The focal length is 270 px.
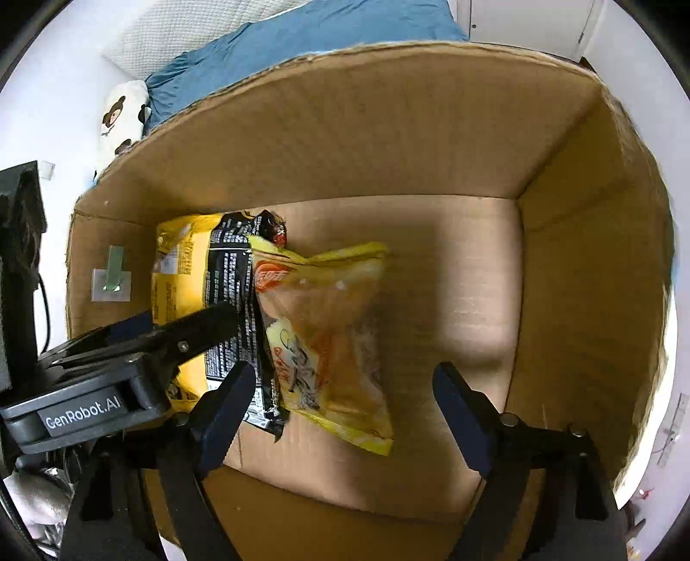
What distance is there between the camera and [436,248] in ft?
0.455

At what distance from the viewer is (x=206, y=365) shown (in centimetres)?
16.9

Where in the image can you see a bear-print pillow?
(120, 116)

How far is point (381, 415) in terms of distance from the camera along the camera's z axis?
5.68 inches

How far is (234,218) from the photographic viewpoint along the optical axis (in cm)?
16.9

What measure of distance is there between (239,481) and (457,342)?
0.711 ft

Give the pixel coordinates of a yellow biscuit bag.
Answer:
[332, 337]

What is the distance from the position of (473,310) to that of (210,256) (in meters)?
0.174

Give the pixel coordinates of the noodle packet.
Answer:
(202, 276)

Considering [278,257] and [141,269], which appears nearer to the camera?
[278,257]

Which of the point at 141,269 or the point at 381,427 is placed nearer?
the point at 381,427

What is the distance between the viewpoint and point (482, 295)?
0.132m

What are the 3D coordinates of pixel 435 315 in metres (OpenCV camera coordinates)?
(0.051, 0.012, 0.140)

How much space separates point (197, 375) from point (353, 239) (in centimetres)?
14.9

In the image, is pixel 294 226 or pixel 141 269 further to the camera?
pixel 141 269

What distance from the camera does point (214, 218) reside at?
0.572 ft

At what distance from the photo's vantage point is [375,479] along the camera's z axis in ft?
0.499

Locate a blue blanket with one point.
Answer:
[301, 39]

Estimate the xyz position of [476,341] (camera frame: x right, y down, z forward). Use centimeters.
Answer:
(7.5, 2.7, 13.3)

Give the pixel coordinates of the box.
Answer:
(573, 268)

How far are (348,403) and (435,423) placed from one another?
55mm

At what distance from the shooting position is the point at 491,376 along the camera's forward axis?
0.130 m
